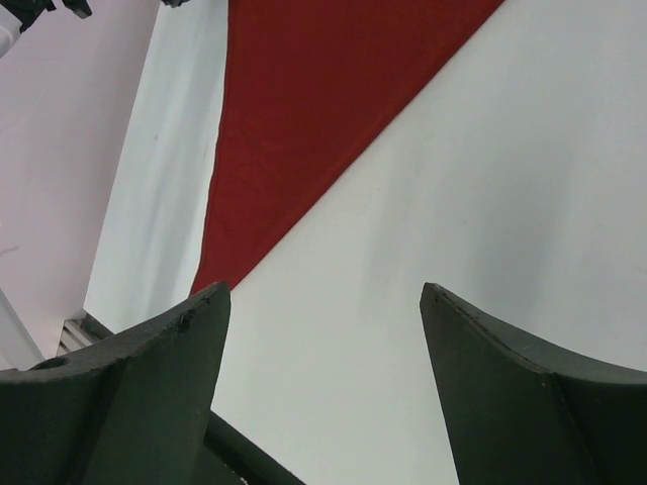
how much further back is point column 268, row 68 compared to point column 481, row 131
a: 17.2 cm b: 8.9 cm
a
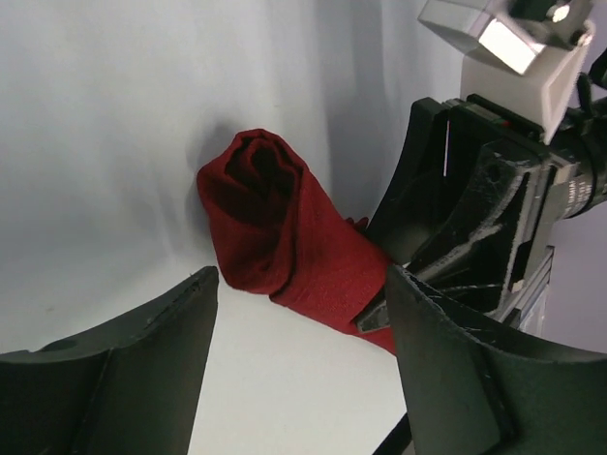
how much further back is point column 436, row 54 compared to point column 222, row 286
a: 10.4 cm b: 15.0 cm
a
